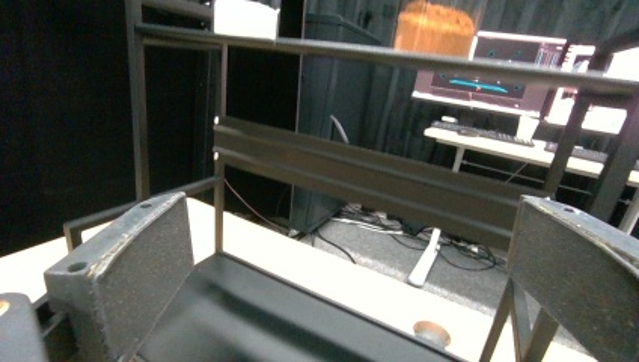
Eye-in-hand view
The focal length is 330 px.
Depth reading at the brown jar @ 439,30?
0.21 meters.
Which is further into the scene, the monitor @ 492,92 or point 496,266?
Point 496,266.
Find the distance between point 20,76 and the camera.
0.92 meters.
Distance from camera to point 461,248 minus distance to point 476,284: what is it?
0.39 meters.
